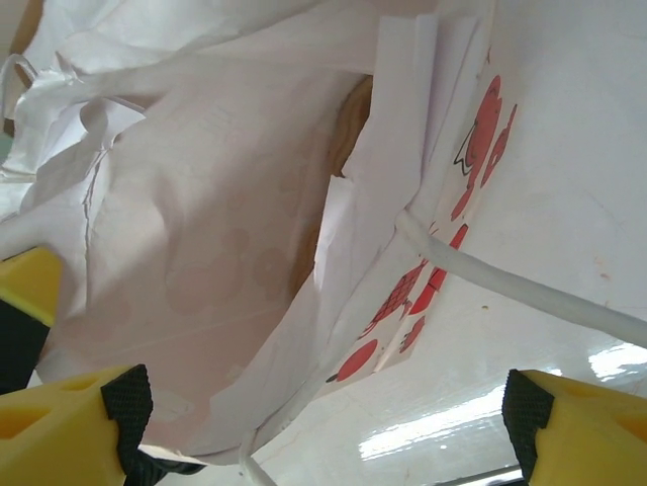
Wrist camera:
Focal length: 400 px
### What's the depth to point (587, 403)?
That's 72 millimetres.

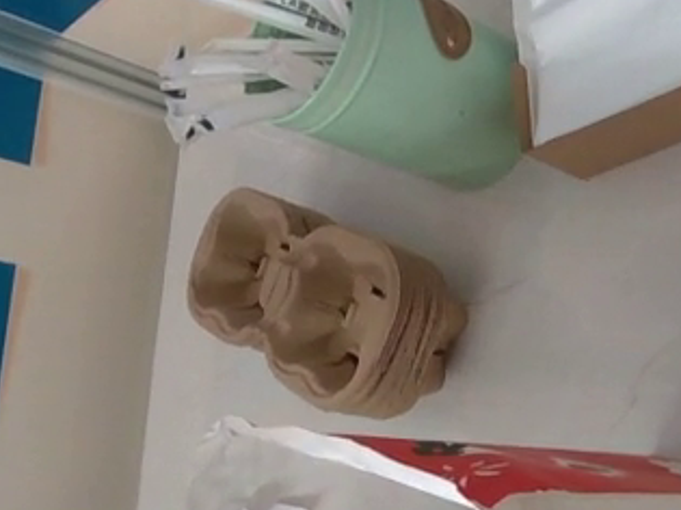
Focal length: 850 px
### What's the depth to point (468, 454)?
That's 245 millimetres.

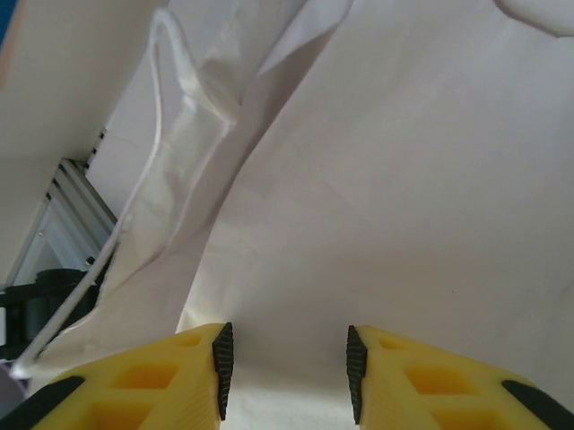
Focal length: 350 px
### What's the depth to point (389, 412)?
That's 60 millimetres.

